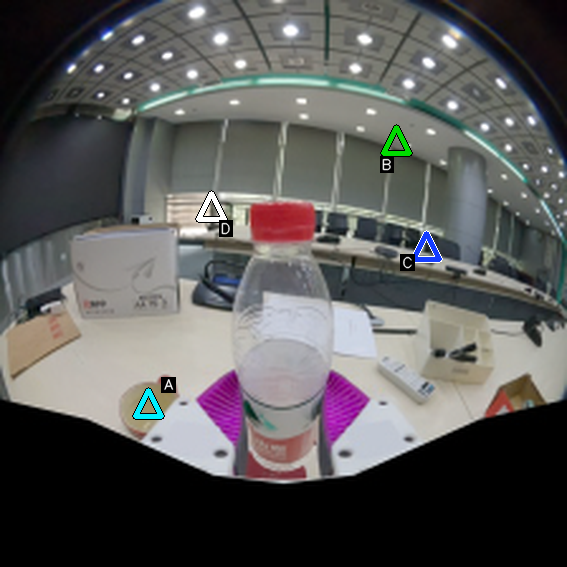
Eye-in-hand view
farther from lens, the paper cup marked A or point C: point C
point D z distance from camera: 4.34 m
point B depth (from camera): 3.83 m
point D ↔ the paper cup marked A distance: 4.74 m
